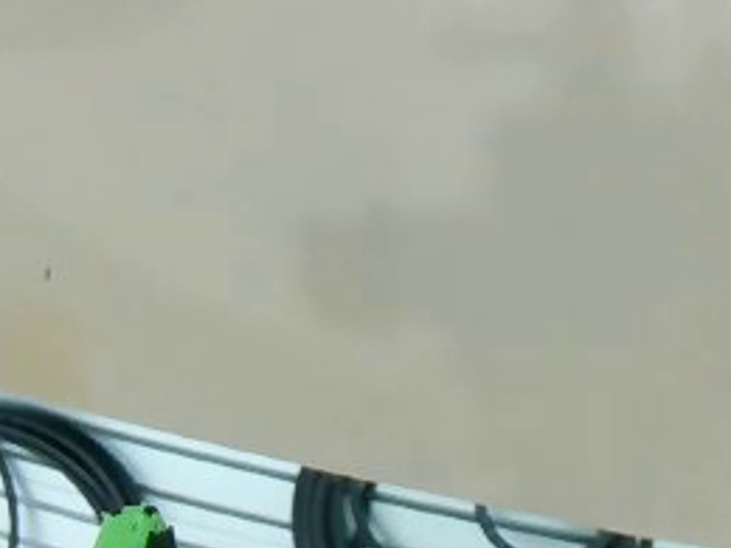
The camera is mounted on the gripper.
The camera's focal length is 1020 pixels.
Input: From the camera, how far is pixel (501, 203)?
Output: It's roughly 13 inches from the lens.
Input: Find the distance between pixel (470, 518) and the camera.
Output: 20 inches, roughly.
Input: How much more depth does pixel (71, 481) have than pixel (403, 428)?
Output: Roughly 8 inches farther from the camera.
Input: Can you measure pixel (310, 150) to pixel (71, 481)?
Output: That's roughly 12 inches.
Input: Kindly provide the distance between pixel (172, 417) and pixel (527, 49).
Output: It's about 7 inches.
